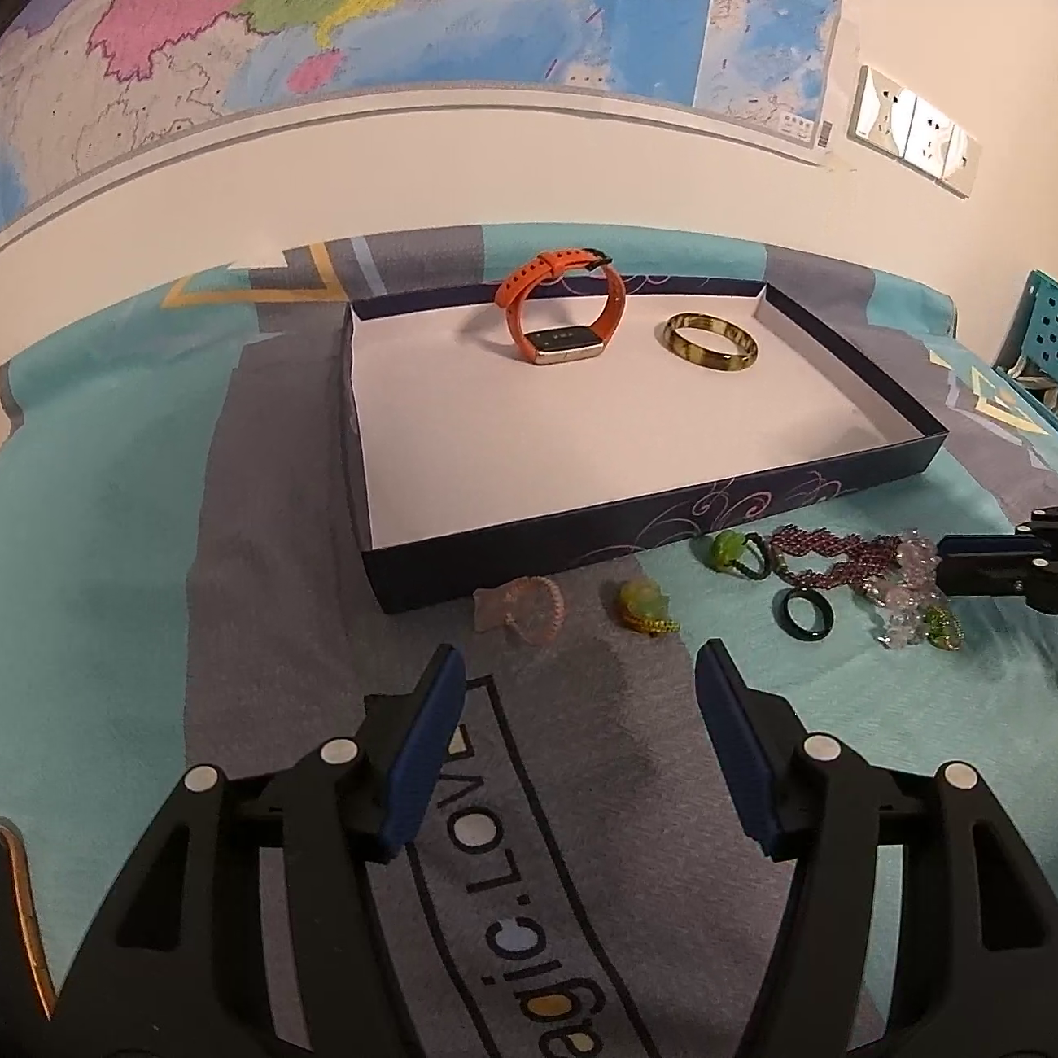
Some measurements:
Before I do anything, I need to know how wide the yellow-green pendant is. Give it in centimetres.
The estimated width of the yellow-green pendant is 1.8 cm.
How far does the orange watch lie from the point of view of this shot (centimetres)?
By my estimate, the orange watch is 29.1 cm from the camera.
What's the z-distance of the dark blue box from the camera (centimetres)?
Measured from the camera, the dark blue box is 16.7 cm away.
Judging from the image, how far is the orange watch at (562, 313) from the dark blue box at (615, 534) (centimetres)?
A straight line from the orange watch to the dark blue box would be 18.3 cm long.
